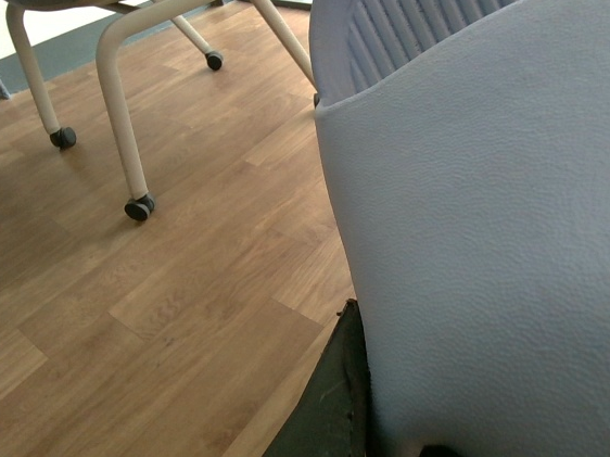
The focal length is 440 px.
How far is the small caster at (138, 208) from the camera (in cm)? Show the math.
Real size ~ 6.1 cm
Opposite edges: (130, 217), (152, 195)
Apparent size = sqrt((152 - 130)**2 + (217 - 195)**2) = 31 px
Distance from the camera = focal length * real size / apparent size = 440 * 6.1 / 31 = 86.6 cm
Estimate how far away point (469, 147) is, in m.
0.063
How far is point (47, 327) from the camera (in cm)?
71.1
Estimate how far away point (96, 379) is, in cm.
63.5
